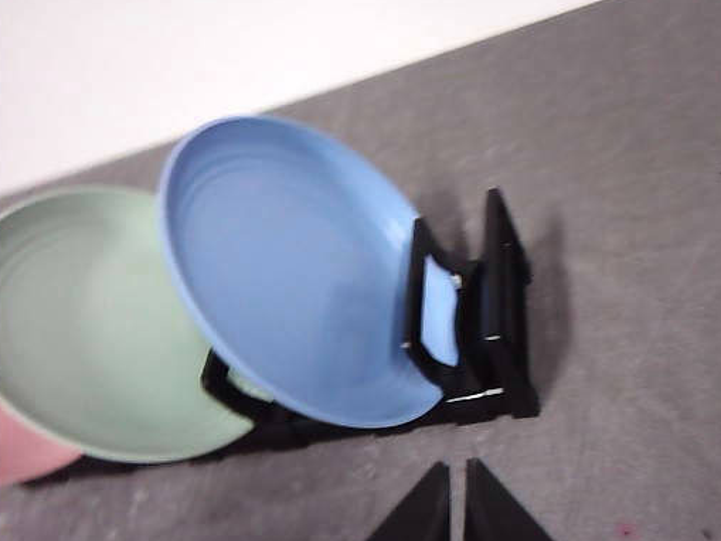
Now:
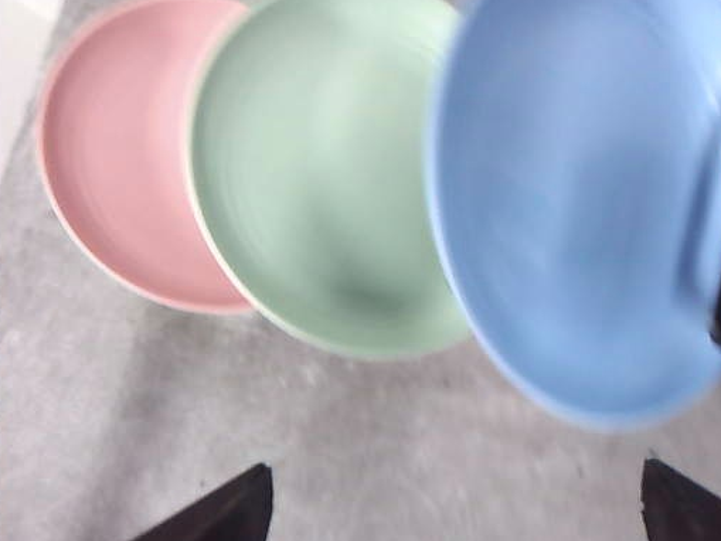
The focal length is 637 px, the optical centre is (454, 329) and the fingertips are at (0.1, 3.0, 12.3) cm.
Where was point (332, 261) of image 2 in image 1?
[120, 407]
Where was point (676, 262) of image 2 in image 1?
[390, 340]
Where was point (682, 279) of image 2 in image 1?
[396, 348]
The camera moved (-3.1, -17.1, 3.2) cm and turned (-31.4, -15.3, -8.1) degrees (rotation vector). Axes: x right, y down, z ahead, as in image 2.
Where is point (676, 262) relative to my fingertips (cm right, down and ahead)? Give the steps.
Same point in image 1: (390, 340)
Lens distortion: small
With the camera's turn undone = (390, 340) rotated by (31.4, 15.3, 8.1) degrees = (597, -46)
Disparity in y = -46 - 262 = -308 px
Pixels from centre = -46 - 329 = -375 px
Depth = (focal length * move down - pixels from centre * move ahead) / disparity = (637 * (-17.1) - (-375) * 3.2) / (-308) = (-10892.7 - (-1200)) / (-308) = -9692.7 / (-308) = 31.5 cm
Right of the camera = (x - centre x) * depth / focal length = (676 - 454) * 31.5 / 637 = 11.0 cm
Down from the camera = (y - centre y) * depth / focal length = (262 - 329) * 31.5 / 637 = -3.3 cm
Offset = (right, down, depth) - fingertips = (11.0, -3.3, 31.5) - (0.1, 3.0, 12.3) = (10.9, -6.3, 19.2) cm
Between the fingers? no
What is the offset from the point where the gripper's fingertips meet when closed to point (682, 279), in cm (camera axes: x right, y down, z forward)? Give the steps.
Same point in image 1: (396, 348)
Lens distortion: small
With the camera's turn undone = (396, 348) rotated by (31.4, 15.3, 8.1) degrees = (602, -34)
Disparity in y = -34 - 279 = -313 px
Pixels from centre = -34 - 329 = -363 px
Depth = (focal length * move down - pixels from centre * move ahead) / disparity = (637 * (-17.1) - (-363) * 3.2) / (-313) = (-10892.7 - (-1161.6)) / (-313) = -9731.1 / (-313) = 31.1 cm
Right of the camera = (x - centre x) * depth / focal length = (682 - 454) * 31.1 / 637 = 11.1 cm
Down from the camera = (y - centre y) * depth / focal length = (279 - 329) * 31.1 / 637 = -2.4 cm
Offset = (right, down, depth) - fingertips = (11.1, -2.4, 31.1) - (0.1, 3.0, 12.3) = (11.0, -5.4, 18.8) cm
Between the fingers? no
